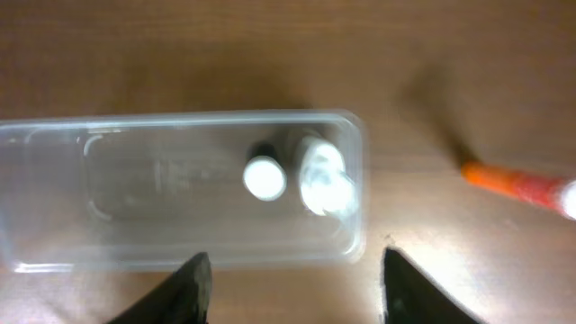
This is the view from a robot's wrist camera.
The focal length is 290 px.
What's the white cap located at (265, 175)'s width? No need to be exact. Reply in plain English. Close to 4 cm.
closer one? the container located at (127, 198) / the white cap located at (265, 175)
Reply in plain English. The white cap, by the look of it.
